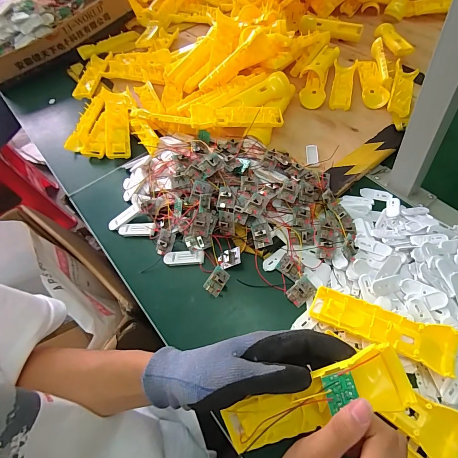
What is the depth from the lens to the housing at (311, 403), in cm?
25.7
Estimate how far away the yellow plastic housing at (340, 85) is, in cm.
66.7
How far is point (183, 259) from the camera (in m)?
0.459
